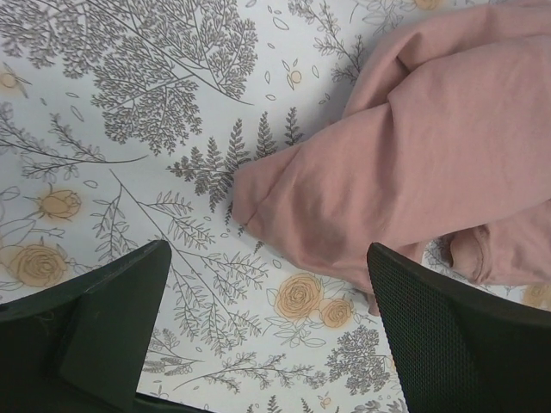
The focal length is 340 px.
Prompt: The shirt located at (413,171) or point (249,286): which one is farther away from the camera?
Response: point (249,286)

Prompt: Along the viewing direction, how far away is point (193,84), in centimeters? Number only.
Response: 19.7

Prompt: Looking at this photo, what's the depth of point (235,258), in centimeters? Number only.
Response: 23.5

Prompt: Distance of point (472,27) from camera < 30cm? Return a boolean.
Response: true

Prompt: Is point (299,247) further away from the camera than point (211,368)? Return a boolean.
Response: false

